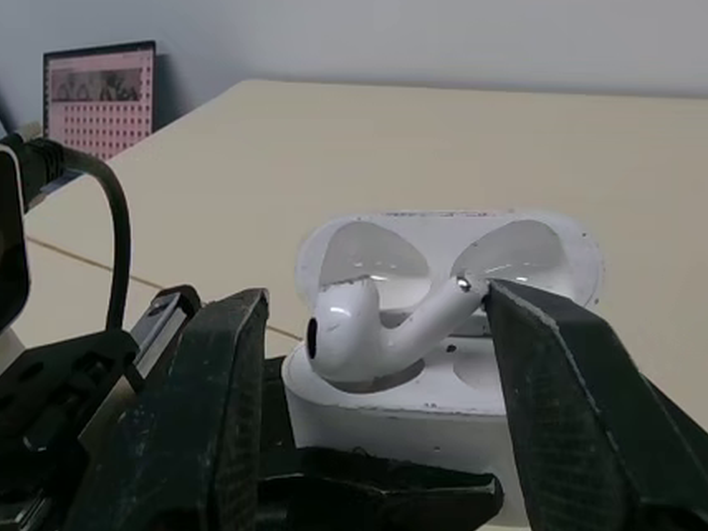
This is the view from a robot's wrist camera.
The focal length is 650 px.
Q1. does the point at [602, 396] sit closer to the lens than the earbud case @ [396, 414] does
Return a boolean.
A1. True

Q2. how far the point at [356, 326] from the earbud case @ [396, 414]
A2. Best guess: 1.5 cm.

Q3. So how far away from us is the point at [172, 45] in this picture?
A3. Roughly 90.6 cm.

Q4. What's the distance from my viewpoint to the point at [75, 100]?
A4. About 105.0 cm from the camera.

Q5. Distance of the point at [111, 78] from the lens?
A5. Looks like 98.9 cm.

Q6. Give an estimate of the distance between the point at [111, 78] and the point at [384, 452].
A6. It comes to 101.8 cm.

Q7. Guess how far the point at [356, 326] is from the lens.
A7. The point at [356, 326] sits about 10.3 cm away.

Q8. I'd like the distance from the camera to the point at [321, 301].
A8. Estimated at 10.5 cm.

